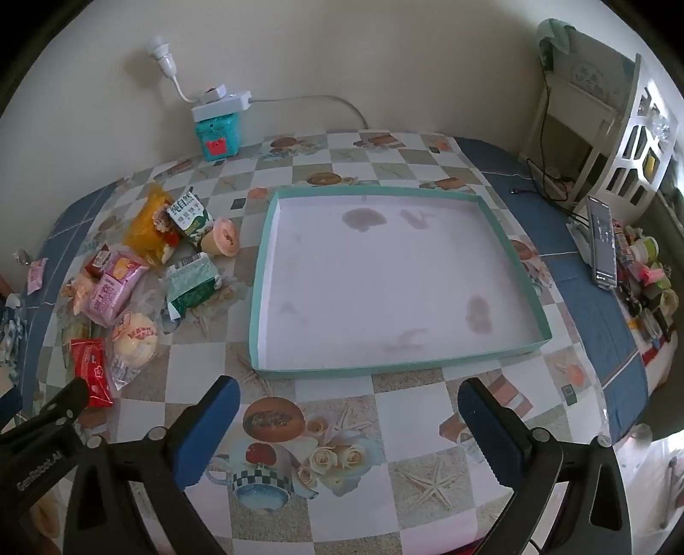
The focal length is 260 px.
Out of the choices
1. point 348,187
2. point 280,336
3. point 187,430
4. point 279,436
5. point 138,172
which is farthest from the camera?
point 138,172

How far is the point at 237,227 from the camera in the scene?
12.42 inches

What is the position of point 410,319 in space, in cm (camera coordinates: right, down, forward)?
(6.2, 1.8, 25.1)

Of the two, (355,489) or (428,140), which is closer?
(355,489)

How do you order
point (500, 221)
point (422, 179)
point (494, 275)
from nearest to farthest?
1. point (494, 275)
2. point (500, 221)
3. point (422, 179)

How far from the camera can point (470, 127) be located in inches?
19.67

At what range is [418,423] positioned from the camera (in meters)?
0.198

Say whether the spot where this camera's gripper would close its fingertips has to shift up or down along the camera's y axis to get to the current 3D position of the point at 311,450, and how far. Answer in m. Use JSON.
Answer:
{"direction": "down", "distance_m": 0.083}

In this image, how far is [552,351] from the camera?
0.235 meters

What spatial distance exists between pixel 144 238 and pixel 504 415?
360 mm

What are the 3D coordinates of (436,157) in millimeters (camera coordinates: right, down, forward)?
(175, -281, 439)

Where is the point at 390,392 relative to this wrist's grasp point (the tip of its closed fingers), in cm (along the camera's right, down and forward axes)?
(3.6, 4.3, 8.5)

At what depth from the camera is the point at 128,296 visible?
0.246 metres

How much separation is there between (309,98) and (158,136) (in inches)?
13.72

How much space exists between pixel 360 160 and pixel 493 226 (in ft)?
0.818

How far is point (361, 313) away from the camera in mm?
252

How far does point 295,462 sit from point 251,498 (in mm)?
51

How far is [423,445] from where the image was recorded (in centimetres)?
18.7

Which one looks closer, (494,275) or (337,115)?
(494,275)

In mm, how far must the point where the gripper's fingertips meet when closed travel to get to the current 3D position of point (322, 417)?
96

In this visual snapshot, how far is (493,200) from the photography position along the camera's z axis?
0.376m

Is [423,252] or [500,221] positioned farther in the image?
[500,221]

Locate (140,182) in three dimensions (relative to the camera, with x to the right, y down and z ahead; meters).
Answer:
(-0.452, -0.261, 0.401)

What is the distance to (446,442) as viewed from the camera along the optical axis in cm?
18.7

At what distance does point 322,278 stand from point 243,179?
0.827 ft

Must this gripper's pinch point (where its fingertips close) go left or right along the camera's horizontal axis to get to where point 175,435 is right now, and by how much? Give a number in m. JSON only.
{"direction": "left", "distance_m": 0.053}

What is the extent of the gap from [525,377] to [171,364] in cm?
36.0
